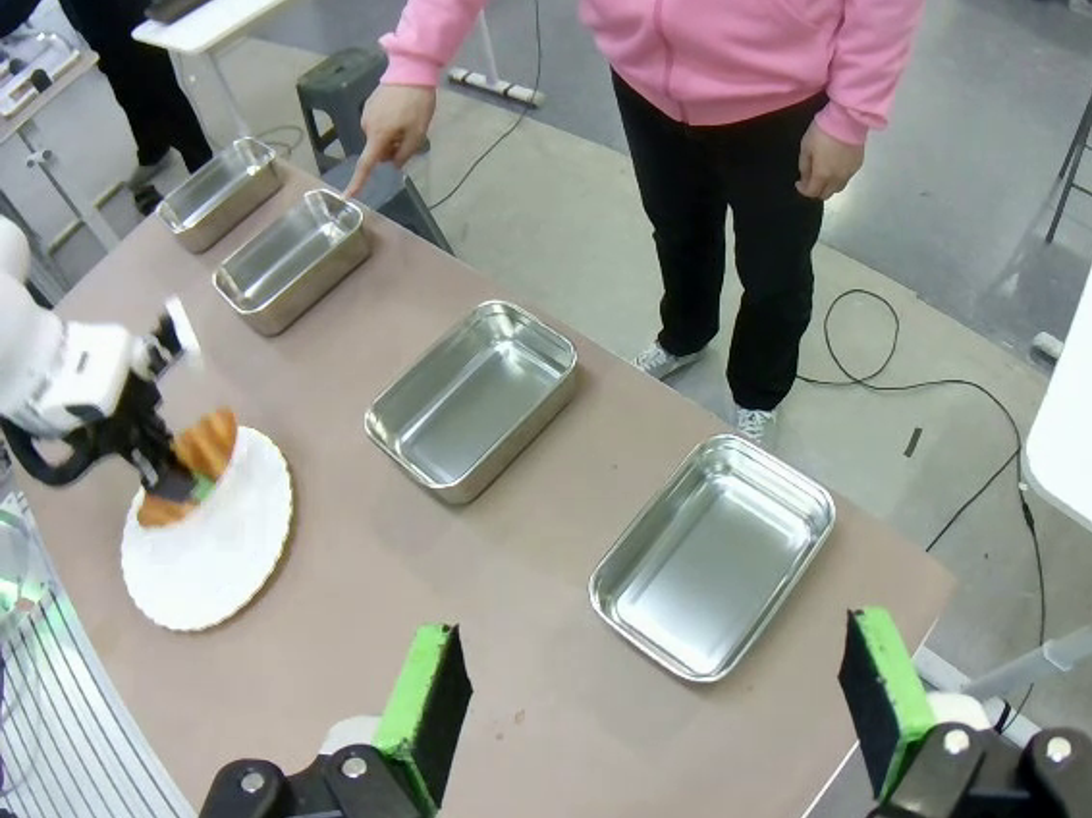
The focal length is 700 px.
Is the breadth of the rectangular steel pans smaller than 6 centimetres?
no

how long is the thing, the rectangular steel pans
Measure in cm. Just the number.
19.0

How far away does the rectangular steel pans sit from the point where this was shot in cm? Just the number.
57.4

